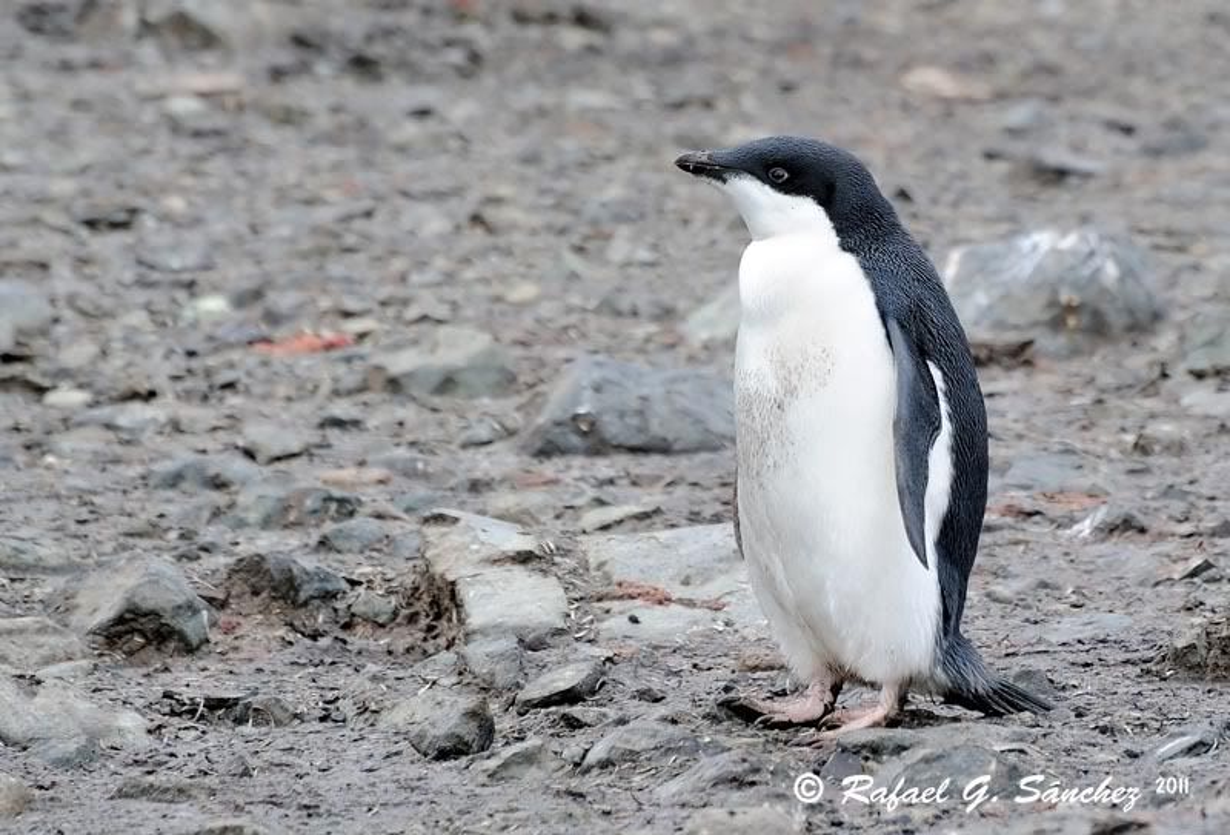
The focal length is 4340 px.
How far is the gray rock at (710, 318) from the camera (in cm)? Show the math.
Edge pixels: (683, 335), (738, 292)
Real span ≈ 23.7 cm
Apparent span = sqrt((738 - 683)^2 + (335 - 292)^2) = 70 px
Distance = focal length * real span / apparent span = 4340 * 23.7 / 70 = 1469.4 cm
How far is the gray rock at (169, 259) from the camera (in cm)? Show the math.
Edge pixels: (137, 260), (211, 255)
Real span ≈ 27.1 cm
Apparent span = sqrt((211 - 137)^2 + (260 - 255)^2) = 74 px
Distance = focal length * real span / apparent span = 4340 * 27.1 / 74 = 1589.4 cm
